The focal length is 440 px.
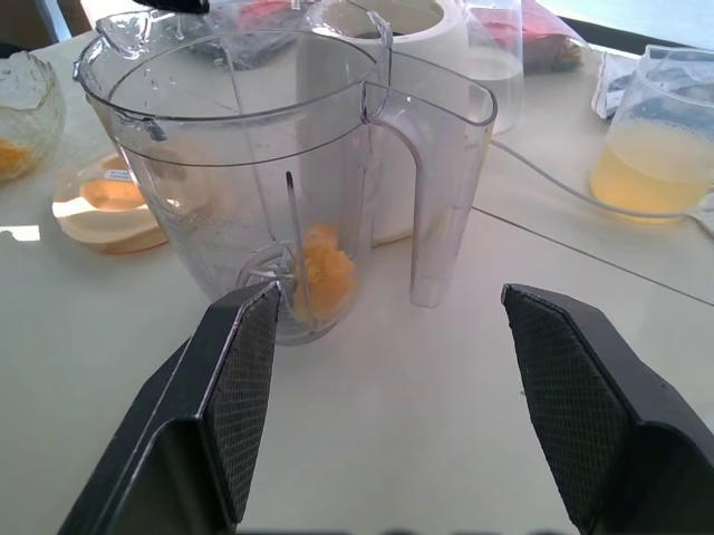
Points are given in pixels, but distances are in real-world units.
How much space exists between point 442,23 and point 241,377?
0.823 ft

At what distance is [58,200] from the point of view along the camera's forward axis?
0.362m

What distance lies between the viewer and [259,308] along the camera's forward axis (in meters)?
0.083

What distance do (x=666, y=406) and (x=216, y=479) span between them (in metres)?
0.062

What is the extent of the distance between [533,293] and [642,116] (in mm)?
328

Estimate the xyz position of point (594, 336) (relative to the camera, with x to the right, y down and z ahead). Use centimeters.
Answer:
(3.8, 1.1, 6.9)

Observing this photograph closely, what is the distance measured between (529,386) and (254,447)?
5.4 centimetres

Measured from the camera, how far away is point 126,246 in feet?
1.105

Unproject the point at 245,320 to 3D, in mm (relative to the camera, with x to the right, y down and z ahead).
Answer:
(-18, 9, 76)

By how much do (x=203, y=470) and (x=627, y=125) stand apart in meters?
0.393

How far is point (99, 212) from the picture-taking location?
347mm

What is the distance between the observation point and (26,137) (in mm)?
400

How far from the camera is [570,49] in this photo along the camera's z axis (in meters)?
0.518

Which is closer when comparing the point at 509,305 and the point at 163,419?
the point at 163,419

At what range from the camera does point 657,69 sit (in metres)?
0.326

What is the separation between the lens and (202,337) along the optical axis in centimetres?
7.0

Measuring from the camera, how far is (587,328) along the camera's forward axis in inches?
2.77

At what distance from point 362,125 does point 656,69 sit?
0.291 metres

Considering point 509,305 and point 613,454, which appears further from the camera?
point 509,305

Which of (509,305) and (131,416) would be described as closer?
(131,416)

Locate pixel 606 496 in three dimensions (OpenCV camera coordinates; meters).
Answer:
(0.037, 0.033, 0.063)
